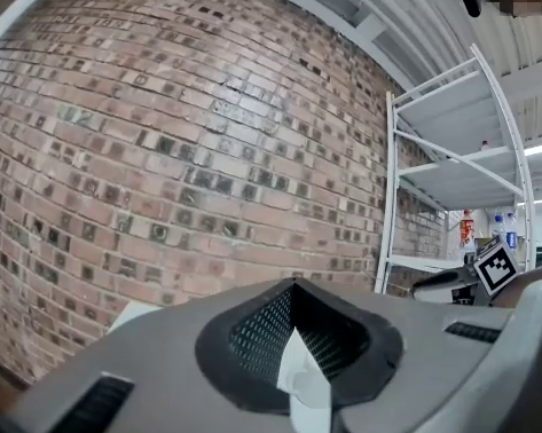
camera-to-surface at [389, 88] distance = 33.1 inches
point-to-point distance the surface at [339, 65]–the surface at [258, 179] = 32.4 inches
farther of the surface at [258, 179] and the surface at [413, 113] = the surface at [413, 113]
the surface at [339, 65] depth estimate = 26.8 inches
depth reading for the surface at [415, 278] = 36.9 inches
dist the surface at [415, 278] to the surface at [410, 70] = 70.0 inches
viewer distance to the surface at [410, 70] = 35.2 inches
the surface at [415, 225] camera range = 35.6 inches
